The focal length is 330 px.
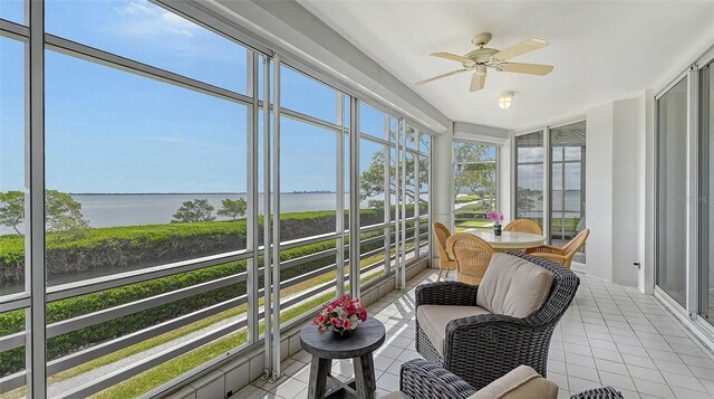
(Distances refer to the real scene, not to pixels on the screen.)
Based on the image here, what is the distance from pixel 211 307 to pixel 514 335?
1.97m

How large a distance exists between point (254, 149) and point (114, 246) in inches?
41.3

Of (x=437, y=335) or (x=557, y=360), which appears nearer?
(x=437, y=335)

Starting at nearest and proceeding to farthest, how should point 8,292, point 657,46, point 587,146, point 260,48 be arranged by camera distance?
point 8,292 < point 260,48 < point 657,46 < point 587,146

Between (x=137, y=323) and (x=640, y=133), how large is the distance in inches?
232

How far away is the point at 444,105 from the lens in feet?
16.6

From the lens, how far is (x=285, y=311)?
3.05m

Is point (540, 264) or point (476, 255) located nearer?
point (540, 264)

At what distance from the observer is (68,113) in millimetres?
1605

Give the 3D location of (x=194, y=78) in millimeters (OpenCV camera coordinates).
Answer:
(-1035, -768, 2102)

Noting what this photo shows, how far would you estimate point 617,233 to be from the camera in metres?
4.67

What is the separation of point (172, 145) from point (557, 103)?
5069 millimetres

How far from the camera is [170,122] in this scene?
217 cm

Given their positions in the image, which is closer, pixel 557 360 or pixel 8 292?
pixel 8 292

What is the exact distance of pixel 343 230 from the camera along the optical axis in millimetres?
3453

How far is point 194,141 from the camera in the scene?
90.6 inches

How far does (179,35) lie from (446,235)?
12.8ft

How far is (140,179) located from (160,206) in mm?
196

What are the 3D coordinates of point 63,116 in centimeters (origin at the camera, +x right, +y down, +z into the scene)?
(-140, -39, 157)

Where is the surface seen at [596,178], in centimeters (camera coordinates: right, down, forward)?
(359, -32, 495)

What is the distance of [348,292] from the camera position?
3.61m

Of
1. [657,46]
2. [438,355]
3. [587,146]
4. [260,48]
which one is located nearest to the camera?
[438,355]

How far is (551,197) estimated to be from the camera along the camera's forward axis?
5.99 meters
